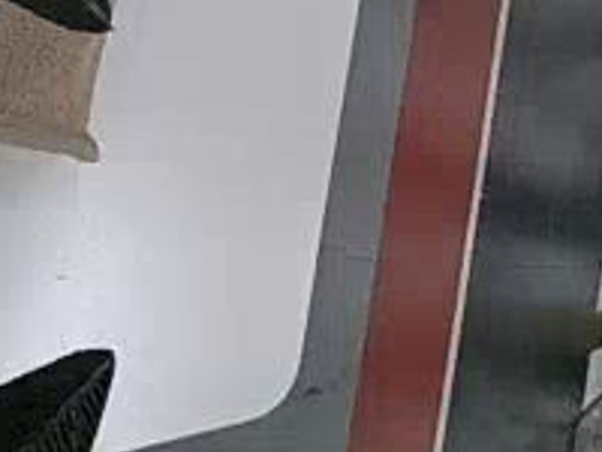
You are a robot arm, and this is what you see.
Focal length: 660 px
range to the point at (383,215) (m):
2.279
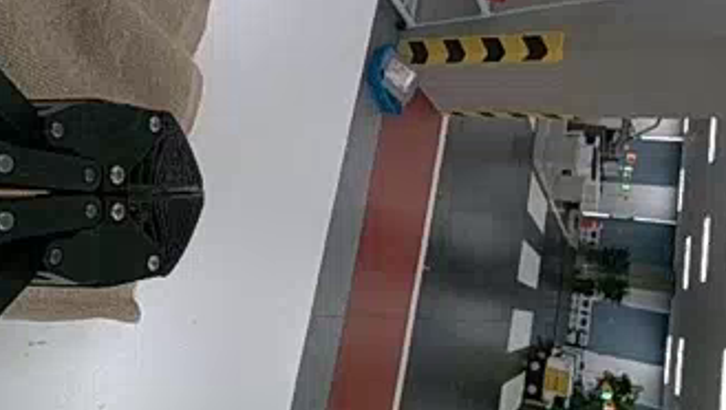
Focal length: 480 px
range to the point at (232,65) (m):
0.375
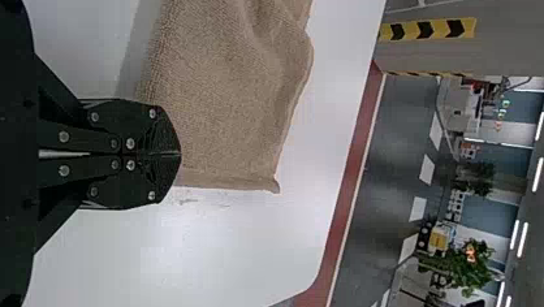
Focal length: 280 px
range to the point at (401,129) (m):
4.085
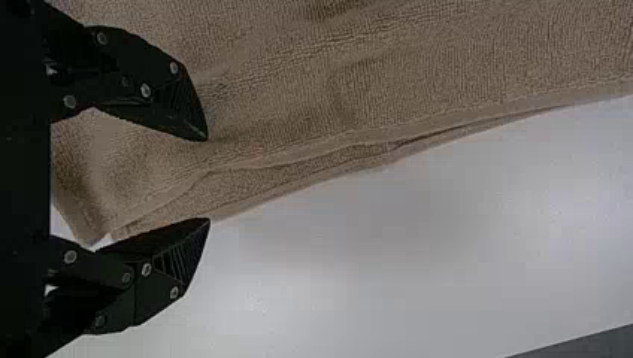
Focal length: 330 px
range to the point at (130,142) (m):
0.229
